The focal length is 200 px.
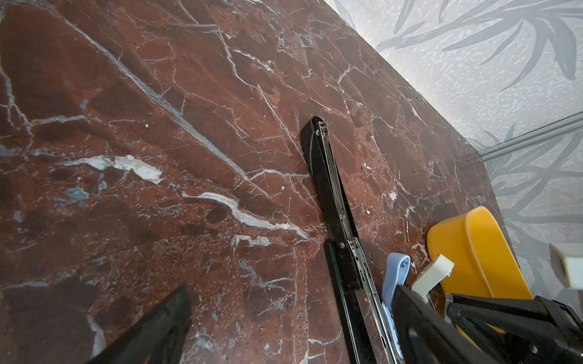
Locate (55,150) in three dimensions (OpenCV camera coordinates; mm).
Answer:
(-155, -19, 134)

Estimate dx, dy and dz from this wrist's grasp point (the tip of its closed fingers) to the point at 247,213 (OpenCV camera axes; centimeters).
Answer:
(-3.9, -2.3, 9.7)

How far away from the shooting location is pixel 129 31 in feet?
0.61

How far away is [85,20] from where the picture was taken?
169 millimetres

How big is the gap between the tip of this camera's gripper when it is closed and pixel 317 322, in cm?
12.6

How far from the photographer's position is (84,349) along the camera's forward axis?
0.374 ft

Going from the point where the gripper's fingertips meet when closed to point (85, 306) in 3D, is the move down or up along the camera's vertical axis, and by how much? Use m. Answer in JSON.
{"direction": "down", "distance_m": 0.018}

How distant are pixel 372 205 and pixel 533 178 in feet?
2.49

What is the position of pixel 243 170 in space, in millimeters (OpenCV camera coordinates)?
(-46, -9, 203)

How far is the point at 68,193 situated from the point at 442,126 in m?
0.77

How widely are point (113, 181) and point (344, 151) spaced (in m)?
0.26

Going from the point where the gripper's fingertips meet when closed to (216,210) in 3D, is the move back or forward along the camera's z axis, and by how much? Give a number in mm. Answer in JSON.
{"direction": "forward", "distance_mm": 83}

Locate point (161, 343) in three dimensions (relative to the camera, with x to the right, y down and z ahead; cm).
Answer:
(-4.9, 5.8, 7.8)

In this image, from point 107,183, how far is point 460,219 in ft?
1.42

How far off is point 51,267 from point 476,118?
3.151ft

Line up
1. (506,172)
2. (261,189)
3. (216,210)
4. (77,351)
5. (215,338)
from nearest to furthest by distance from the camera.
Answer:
(77,351) → (215,338) → (216,210) → (261,189) → (506,172)

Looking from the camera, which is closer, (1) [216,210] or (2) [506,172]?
(1) [216,210]

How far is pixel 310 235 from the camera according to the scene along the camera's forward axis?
8.71 inches

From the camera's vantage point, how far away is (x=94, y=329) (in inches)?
4.66

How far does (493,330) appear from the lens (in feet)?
0.74

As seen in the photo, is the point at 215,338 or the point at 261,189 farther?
the point at 261,189

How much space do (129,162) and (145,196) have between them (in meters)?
0.03

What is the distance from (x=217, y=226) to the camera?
0.17m

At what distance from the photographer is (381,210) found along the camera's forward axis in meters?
0.31

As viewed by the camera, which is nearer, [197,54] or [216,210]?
[216,210]

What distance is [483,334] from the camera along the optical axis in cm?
22.1

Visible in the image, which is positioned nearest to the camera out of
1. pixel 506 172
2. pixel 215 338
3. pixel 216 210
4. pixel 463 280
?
pixel 215 338
